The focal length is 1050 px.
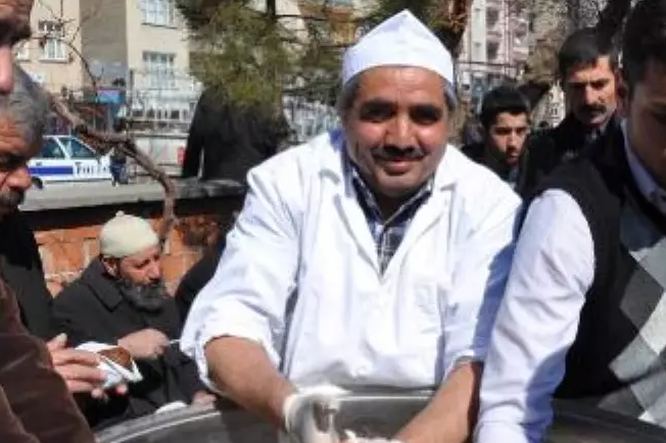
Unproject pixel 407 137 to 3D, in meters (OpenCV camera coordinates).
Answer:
(0.14, -0.16, 2.02)

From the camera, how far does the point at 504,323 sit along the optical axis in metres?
1.67

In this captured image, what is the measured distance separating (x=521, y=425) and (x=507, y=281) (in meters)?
0.33

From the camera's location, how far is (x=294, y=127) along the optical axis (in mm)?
6461

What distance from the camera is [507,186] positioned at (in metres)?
2.21

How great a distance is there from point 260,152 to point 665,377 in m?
4.36

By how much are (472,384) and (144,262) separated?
76.9 inches

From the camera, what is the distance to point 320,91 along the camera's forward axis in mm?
5060

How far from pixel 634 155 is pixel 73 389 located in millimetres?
1247

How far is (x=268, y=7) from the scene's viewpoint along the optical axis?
202 inches

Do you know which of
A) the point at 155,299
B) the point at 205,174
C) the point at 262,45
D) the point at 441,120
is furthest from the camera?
the point at 205,174

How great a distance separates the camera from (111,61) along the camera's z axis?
34183 millimetres

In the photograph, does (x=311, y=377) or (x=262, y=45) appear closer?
(x=311, y=377)

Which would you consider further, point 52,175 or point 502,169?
point 52,175

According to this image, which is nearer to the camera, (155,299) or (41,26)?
(155,299)

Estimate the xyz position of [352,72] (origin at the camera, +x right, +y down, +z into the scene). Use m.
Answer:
(0.04, -0.29, 2.08)

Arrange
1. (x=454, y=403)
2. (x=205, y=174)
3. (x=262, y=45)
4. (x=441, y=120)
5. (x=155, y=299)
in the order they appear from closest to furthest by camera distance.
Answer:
(x=454, y=403) → (x=441, y=120) → (x=155, y=299) → (x=262, y=45) → (x=205, y=174)

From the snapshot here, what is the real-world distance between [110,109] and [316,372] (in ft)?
28.9

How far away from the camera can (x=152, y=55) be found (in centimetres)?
3405

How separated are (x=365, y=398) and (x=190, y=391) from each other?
170 centimetres

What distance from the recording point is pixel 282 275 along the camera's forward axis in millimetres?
2044

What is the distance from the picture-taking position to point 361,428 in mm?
1851

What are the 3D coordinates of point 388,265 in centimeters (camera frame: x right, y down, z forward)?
(11, 9, 204)
